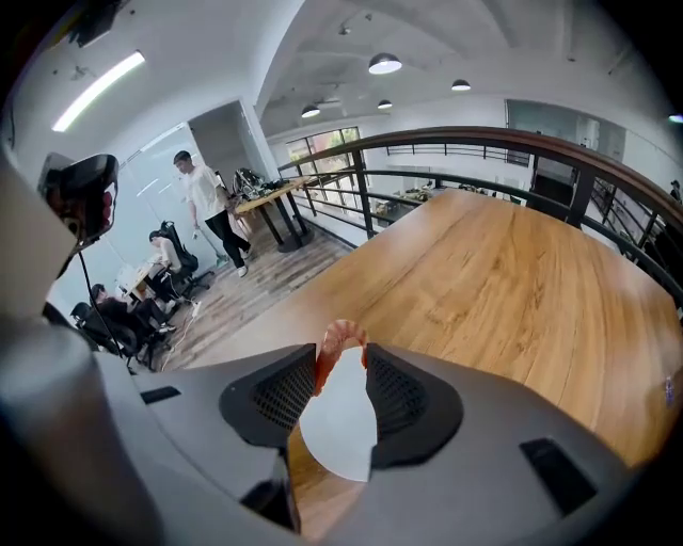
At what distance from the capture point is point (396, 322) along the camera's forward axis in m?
0.189

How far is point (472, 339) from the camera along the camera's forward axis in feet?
0.470

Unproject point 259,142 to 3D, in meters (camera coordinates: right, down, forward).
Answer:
(-1.133, -1.852, 1.794)

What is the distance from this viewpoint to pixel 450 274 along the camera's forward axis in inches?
8.36

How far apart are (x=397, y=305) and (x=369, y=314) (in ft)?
0.126

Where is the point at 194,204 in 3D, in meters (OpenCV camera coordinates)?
(-2.069, -0.984, 1.757)

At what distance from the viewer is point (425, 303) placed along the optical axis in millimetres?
195

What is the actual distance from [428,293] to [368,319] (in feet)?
0.290

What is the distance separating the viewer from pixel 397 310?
0.655 ft

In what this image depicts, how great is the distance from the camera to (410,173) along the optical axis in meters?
0.744

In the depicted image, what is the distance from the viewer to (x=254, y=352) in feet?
0.692

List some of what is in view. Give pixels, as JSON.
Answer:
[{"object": "shrimp", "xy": [339, 339]}]

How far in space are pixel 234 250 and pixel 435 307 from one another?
8.069 ft

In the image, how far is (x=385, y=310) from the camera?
205 millimetres
